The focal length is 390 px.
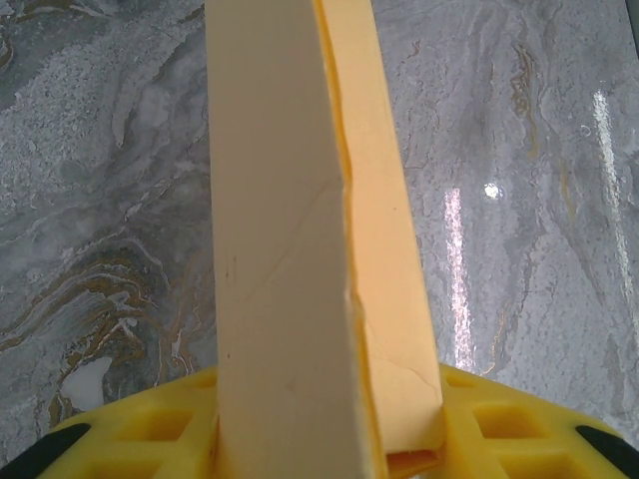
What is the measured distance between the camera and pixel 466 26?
0.783 feet

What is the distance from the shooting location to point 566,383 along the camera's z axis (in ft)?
0.601

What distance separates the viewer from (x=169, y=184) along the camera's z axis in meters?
0.188

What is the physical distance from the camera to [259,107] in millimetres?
79

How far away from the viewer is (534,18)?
248mm

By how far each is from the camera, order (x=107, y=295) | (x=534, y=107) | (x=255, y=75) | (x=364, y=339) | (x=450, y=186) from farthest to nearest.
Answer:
(x=534, y=107), (x=450, y=186), (x=107, y=295), (x=255, y=75), (x=364, y=339)

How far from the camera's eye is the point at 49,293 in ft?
0.548

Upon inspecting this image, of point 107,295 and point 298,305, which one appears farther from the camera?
point 107,295

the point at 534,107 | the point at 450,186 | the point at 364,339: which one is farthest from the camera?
the point at 534,107

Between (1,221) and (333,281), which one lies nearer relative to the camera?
(333,281)

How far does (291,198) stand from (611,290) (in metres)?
0.204

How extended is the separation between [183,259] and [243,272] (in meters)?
0.118

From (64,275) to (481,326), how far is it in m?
0.191

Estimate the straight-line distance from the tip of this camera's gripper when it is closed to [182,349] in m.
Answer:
0.098

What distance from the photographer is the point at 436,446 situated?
0.064 m

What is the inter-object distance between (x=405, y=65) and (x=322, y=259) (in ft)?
0.644

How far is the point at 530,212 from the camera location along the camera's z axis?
0.207 m

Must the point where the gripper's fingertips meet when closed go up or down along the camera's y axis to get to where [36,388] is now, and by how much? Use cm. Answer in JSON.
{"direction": "down", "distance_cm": 2.5}

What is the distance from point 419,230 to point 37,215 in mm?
179

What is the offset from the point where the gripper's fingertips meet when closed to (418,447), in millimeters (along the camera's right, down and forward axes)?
(14, -2, -31)

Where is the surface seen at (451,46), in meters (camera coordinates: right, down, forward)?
(0.076, -0.116, 0.233)

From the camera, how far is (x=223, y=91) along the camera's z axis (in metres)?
0.086

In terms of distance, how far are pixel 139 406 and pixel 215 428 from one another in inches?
0.62

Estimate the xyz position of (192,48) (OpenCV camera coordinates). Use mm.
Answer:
(-72, -104, 211)

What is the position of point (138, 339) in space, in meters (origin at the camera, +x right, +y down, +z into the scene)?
(-0.080, 0.043, 0.166)

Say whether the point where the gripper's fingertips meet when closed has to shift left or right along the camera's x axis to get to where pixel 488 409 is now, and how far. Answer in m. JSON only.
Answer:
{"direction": "right", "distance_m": 0.028}

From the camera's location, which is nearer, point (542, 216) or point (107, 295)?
point (107, 295)
